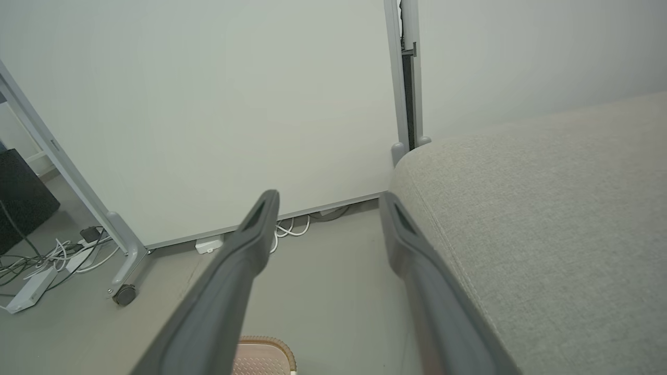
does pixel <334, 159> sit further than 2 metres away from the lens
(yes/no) no
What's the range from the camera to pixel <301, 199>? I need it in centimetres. roughly 84 centimetres
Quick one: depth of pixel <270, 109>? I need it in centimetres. roughly 68 centimetres
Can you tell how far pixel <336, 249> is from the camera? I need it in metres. roughly 0.78 metres
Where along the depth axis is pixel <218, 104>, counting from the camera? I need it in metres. roughly 0.67 metres
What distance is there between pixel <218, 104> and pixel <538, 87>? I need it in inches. roughly 35 inches
